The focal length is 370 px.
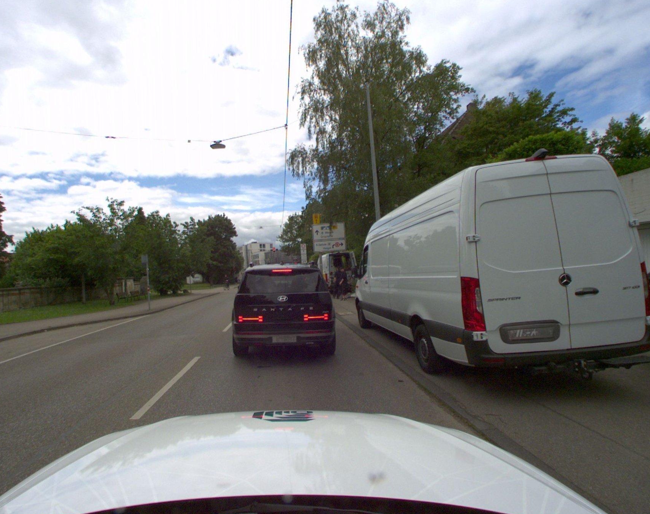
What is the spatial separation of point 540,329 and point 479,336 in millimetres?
622

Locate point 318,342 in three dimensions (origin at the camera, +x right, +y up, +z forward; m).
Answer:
(-0.14, -1.40, 6.10)

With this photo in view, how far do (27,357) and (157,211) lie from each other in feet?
79.9

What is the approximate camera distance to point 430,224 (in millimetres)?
5169

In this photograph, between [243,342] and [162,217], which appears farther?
[162,217]

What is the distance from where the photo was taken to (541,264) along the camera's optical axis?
423 cm

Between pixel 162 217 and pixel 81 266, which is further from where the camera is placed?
pixel 162 217

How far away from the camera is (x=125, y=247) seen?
70.1 ft

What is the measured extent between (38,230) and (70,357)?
2677 centimetres

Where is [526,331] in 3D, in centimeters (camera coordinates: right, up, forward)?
(208, -79, 417)

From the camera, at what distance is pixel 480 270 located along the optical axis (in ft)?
13.9

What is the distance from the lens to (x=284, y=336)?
19.8 feet

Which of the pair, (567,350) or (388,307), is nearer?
(567,350)

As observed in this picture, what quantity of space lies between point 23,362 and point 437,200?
841 centimetres

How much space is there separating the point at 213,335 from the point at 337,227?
15.2 metres

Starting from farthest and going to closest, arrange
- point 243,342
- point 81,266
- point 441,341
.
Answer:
1. point 81,266
2. point 243,342
3. point 441,341

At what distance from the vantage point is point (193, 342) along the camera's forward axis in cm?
793

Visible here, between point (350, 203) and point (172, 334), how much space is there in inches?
522

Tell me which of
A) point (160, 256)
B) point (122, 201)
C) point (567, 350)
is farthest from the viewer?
point (160, 256)

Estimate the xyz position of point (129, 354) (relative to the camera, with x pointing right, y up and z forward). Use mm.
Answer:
(-3952, -1945, 6932)

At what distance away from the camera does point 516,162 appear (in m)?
4.38

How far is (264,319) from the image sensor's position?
6083 millimetres

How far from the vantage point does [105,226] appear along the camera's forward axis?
19.7 m
